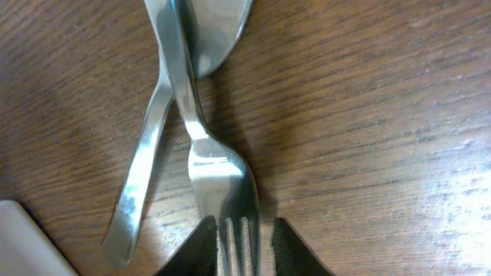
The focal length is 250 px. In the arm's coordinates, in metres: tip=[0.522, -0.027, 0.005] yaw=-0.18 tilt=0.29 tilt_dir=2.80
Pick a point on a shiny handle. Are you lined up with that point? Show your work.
Shiny handle: pixel (120, 241)
Spot straight below the gripper: (247, 216)
Gap right in the picture ≈ -0.075 m
Gap up in the picture ≈ -0.038 m
Picture right, in the arm's axes = (cos(yaw), sin(yaw)) = (cos(-0.18), sin(-0.18)) = (0.984, -0.179)
Picture up, in the arm's axes = (-sin(yaw), cos(yaw)) = (0.179, 0.984)
Move = gap right * picture right + gap up * picture up = -0.075 * (0.984, -0.179) + (-0.038) * (0.179, 0.984) = (-0.081, -0.024) m
Target = tip + move = (0.522, -0.027) + (-0.081, -0.024) = (0.441, -0.051) m
Length of the move = sqrt((-0.081)^2 + (-0.024)^2) = 0.084 m
Lined up (within 0.02 m)? 0.084 >= 0.02, so no
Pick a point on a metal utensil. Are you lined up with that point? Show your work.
Metal utensil: pixel (213, 18)
Spot straight below the gripper: (247, 216)
Gap right in the picture ≈ -0.012 m
Gap up in the picture ≈ 0.073 m
Picture right, in the arm's axes = (cos(yaw), sin(yaw)) = (cos(-0.18), sin(-0.18)) = (0.984, -0.179)
Picture up, in the arm's axes = (-sin(yaw), cos(yaw)) = (0.179, 0.984)
Move = gap right * picture right + gap up * picture up = -0.012 * (0.984, -0.179) + 0.073 * (0.179, 0.984) = (0.001, 0.074) m
Target = tip + move = (0.522, -0.027) + (0.001, 0.074) = (0.523, 0.047) m
Length of the move = sqrt(0.001^2 + 0.074^2) = 0.074 m
Lined up (within 0.02 m)? 0.074 >= 0.02, so no
